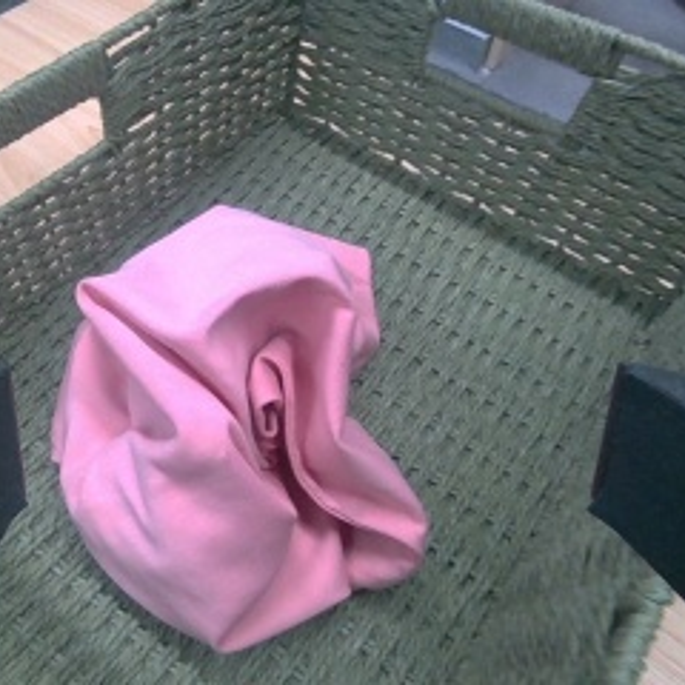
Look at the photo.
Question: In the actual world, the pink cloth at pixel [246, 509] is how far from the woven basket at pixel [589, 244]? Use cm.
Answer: 24.8

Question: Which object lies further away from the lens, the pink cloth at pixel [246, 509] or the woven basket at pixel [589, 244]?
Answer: woven basket

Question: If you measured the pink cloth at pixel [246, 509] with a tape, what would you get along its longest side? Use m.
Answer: 0.160

